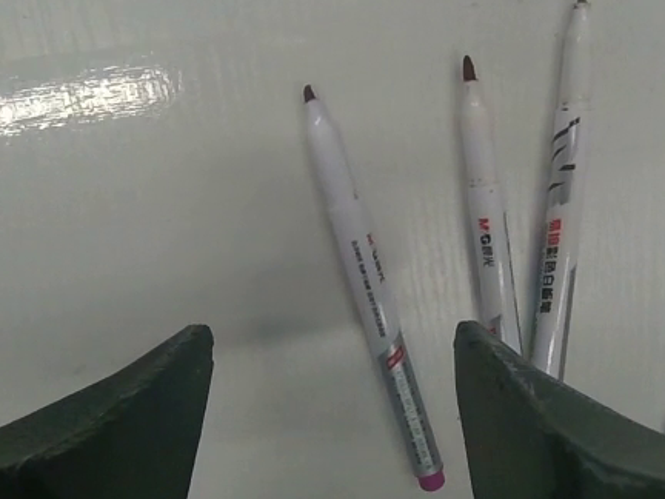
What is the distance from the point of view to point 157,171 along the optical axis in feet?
0.55

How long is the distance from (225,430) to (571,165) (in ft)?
0.43

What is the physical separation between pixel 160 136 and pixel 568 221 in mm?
119

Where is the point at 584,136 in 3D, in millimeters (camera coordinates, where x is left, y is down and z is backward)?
(-73, -33, -168)

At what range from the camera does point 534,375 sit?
10.8cm

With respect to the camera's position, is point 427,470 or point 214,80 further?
point 427,470

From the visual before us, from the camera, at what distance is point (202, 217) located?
171 millimetres

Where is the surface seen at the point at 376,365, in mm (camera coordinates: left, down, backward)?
(-14, 36, -189)

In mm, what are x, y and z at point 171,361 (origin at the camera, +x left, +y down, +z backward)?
(31, 21, -117)

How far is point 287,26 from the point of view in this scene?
159 millimetres

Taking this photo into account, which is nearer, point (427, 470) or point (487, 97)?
point (487, 97)

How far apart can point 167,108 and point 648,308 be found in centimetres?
16.3

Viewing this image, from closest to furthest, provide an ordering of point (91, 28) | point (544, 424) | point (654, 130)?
1. point (544, 424)
2. point (91, 28)
3. point (654, 130)

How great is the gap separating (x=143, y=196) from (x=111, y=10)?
0.160 feet

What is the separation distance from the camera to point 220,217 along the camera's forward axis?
0.17 m

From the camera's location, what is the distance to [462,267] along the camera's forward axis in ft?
0.60

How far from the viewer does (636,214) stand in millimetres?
183

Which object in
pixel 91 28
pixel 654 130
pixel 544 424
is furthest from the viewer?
pixel 654 130

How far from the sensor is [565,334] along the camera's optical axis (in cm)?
18.4

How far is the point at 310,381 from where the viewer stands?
0.19 metres

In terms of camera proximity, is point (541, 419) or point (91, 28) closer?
point (541, 419)

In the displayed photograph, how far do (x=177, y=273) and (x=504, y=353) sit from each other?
97mm
